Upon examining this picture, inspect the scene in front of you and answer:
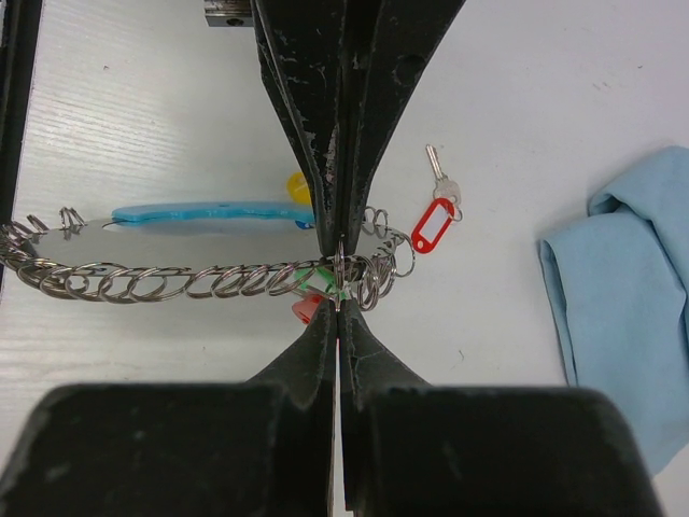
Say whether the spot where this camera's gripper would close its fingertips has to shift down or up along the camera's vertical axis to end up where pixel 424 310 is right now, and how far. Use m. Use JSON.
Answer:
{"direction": "down", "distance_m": 0.022}

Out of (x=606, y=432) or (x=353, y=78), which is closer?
(x=606, y=432)

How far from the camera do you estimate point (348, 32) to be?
10.0 centimetres

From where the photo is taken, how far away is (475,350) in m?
0.342

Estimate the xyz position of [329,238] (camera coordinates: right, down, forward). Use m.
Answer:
(-0.005, -0.008, 0.151)

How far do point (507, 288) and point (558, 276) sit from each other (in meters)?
0.052

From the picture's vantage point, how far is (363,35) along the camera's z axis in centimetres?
9.9

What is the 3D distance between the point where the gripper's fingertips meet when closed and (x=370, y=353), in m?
0.056

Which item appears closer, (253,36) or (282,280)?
(282,280)

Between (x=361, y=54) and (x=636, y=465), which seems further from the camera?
(x=361, y=54)

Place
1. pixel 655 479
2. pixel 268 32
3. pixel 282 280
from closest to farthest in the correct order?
pixel 268 32 → pixel 282 280 → pixel 655 479

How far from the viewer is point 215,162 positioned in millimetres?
259

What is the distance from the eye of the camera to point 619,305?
0.365 metres

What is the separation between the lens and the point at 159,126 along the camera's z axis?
0.246 metres

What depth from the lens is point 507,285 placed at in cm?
35.7

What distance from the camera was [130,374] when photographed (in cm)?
23.9

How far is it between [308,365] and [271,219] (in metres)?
0.196

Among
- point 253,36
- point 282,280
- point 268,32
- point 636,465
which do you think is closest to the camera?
point 636,465

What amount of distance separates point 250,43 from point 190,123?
6.7 centimetres

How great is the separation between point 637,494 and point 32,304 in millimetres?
267

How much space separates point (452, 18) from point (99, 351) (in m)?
0.237

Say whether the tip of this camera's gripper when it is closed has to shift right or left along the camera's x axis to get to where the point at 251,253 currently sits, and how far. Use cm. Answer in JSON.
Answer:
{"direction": "left", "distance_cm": 5.6}

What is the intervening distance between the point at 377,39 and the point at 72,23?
8.58 inches

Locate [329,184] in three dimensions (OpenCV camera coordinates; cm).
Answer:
(-0.5, -2.4, 13.4)

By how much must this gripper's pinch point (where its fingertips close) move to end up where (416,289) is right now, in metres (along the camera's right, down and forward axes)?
(0.056, 0.005, 0.169)

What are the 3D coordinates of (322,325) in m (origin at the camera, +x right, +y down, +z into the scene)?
(-0.006, 0.018, 0.114)

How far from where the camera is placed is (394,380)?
79mm
